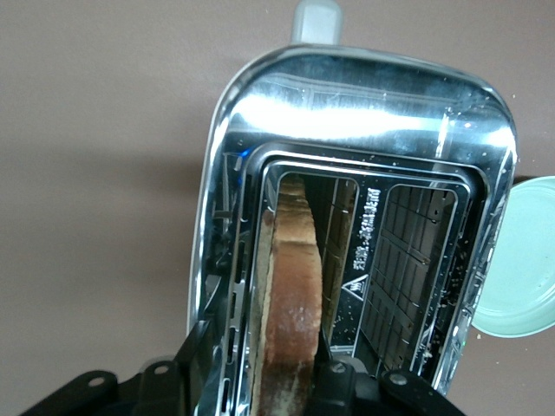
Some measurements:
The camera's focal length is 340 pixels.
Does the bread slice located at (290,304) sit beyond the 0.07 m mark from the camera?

yep

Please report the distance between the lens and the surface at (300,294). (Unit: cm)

About 11.6 cm.

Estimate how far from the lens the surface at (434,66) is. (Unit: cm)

It's about 14.7 cm away.

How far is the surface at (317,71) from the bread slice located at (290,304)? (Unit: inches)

3.6 in or so.

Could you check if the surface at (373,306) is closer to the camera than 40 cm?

yep

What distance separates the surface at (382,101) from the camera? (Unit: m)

The depth is 0.142 m.

